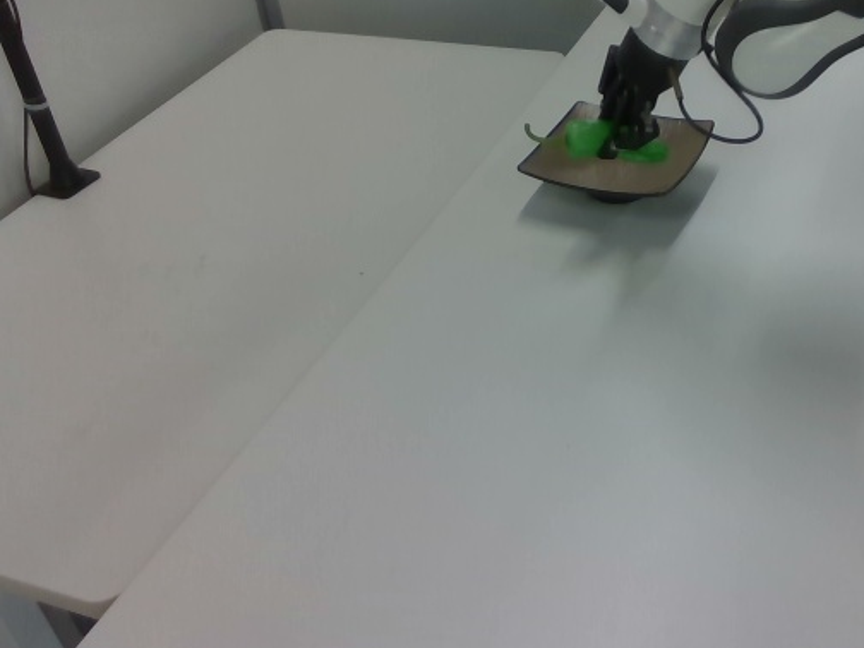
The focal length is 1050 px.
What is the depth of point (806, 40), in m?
0.942
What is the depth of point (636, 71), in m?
1.124
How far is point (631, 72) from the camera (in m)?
1.129
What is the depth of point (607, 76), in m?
1.224
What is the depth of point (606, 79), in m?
1.227
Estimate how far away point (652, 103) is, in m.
1.156
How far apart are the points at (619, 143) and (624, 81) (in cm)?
6.9
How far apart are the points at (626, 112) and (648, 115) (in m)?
0.039
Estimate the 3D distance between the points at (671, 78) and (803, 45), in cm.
20.8
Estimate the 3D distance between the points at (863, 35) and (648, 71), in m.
0.253
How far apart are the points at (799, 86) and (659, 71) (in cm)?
18.3
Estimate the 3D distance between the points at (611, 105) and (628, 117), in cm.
4.8
